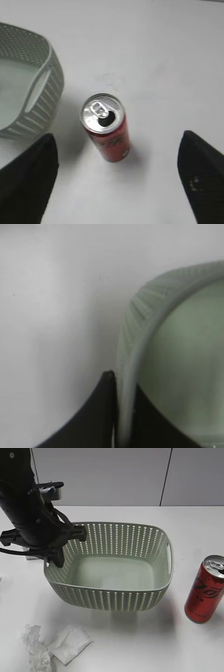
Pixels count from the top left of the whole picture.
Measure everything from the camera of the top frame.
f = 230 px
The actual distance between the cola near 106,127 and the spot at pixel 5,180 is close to 19.0 cm.
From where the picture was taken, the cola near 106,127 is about 26.5 cm away.
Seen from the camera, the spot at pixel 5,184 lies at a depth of 7.5 cm.
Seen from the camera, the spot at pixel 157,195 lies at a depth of 35.6 cm.
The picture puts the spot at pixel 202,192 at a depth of 9.5 cm.
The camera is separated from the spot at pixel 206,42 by 47.7 cm.
